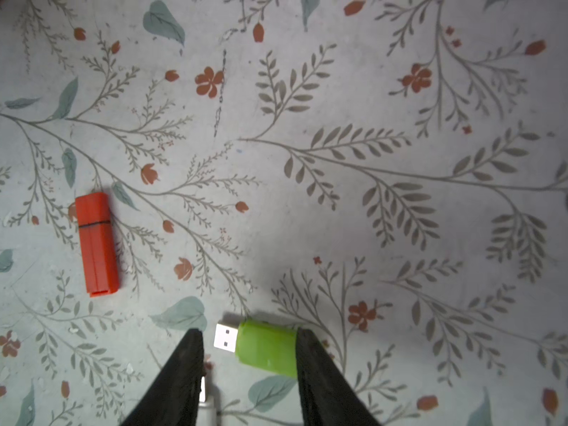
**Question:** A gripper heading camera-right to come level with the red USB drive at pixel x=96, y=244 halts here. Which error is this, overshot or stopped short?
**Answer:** Overshot.

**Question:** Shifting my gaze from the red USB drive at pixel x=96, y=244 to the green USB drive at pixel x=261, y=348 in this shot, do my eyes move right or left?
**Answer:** Right.

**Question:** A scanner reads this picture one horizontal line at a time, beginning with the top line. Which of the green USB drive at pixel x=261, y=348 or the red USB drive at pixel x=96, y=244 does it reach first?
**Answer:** The red USB drive.

